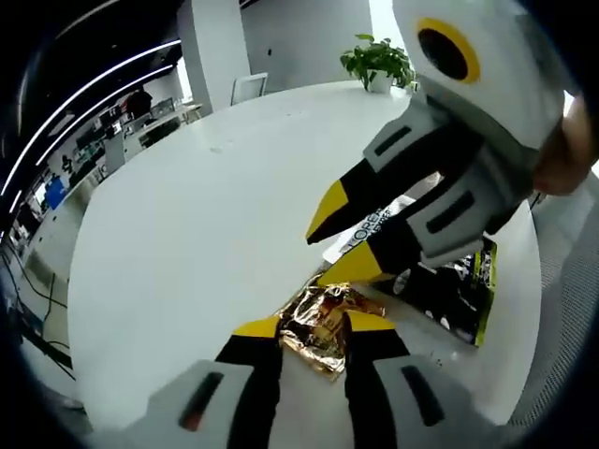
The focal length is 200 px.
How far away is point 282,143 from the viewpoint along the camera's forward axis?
0.345 m

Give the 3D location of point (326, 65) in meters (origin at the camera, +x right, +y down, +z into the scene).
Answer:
(0.311, -2.162, 2.038)

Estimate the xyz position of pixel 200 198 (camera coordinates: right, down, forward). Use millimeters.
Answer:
(-145, -35, 250)

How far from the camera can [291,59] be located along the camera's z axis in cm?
221.7

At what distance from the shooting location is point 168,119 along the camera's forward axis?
1.653 meters

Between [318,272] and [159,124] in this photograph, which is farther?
[159,124]

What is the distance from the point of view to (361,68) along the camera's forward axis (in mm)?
699

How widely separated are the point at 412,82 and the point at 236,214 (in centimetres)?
128.5

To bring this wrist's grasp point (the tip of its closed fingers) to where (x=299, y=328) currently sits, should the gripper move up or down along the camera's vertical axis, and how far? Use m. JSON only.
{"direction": "down", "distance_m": 0.022}

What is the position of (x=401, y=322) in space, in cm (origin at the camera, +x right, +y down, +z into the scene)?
(6.9, 7.0, 11.3)

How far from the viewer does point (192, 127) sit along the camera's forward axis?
643 millimetres

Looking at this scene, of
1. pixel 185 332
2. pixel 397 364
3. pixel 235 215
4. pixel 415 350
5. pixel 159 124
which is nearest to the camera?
pixel 397 364

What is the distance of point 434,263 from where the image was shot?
7.2 cm

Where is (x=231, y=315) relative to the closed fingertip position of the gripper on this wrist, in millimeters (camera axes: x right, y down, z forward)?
(-53, 21, 9)

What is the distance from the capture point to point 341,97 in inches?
25.81

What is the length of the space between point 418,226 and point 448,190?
0.023 m

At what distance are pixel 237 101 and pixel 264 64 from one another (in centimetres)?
251.2

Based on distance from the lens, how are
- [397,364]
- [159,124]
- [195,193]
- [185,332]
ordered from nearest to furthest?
1. [397,364]
2. [185,332]
3. [195,193]
4. [159,124]

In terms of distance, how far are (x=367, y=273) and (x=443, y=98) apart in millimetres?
100

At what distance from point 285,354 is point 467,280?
0.157 metres

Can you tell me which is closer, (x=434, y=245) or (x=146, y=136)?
(x=434, y=245)

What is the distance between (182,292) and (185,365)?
0.070 metres

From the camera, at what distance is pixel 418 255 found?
0.077 meters

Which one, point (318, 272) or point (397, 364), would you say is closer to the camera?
point (397, 364)

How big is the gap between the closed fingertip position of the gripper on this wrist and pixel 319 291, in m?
0.022

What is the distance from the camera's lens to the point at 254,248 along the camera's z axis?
0.179 metres

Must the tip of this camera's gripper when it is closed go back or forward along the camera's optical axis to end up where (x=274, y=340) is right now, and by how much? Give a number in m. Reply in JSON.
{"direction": "back", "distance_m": 0.046}
